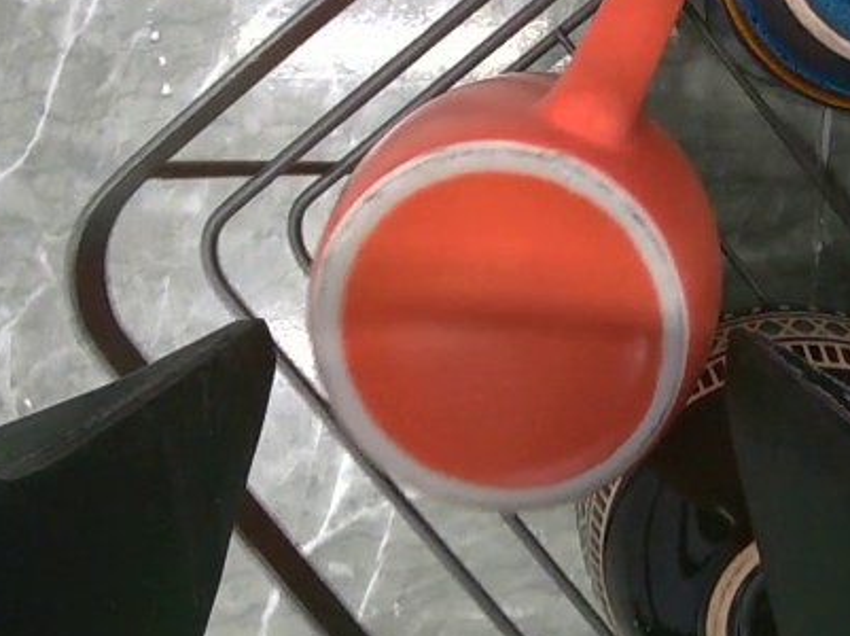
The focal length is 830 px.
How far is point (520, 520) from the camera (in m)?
0.269
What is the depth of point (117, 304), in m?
0.272
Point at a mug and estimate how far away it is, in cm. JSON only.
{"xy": [516, 274], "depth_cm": 12.2}
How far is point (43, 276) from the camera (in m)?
0.273
